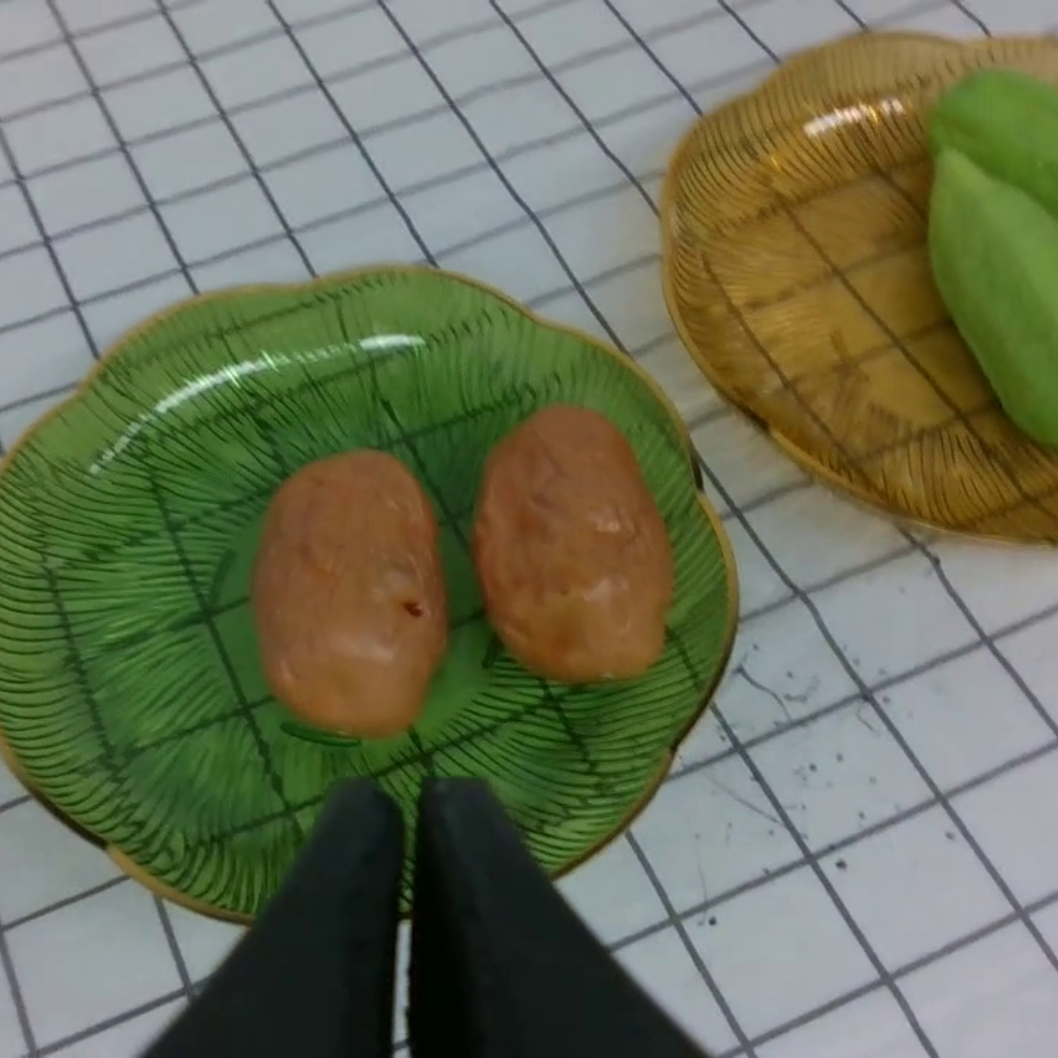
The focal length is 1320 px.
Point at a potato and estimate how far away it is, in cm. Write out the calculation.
Pixel: (348, 588)
Edges: (330, 456), (365, 736)
Apparent span = √((365 − 330)² + (736 − 456)²) = 282 px
Actual span ≈ 9.0 cm
Depth = focal length × actual span ÷ apparent span = 1320 × 9.0 ÷ 282 = 42.1 cm
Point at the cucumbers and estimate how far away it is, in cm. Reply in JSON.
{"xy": [1038, 310], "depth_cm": 47.0}
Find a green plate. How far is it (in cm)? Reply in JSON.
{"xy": [94, 616], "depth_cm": 46.0}
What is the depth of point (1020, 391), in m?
0.472
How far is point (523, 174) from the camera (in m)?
0.575
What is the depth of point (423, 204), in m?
0.568
